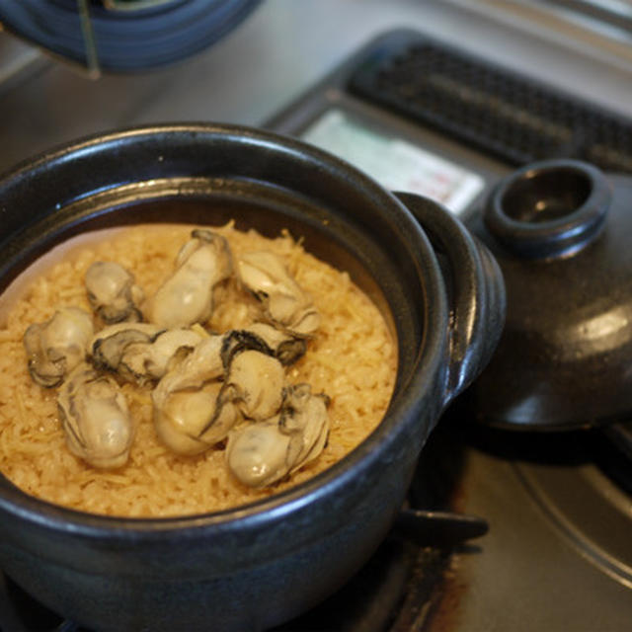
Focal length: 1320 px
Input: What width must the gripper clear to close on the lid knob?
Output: 6.2 cm
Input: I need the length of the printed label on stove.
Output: 11.0 cm
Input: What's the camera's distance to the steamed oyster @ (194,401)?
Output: 51.0 cm
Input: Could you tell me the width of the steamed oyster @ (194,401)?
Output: 3.4 cm
